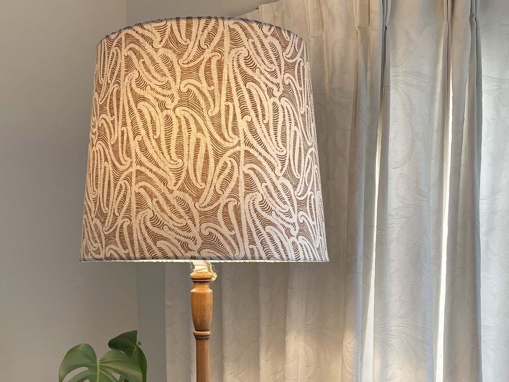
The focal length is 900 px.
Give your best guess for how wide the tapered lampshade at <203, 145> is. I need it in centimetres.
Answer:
44 centimetres
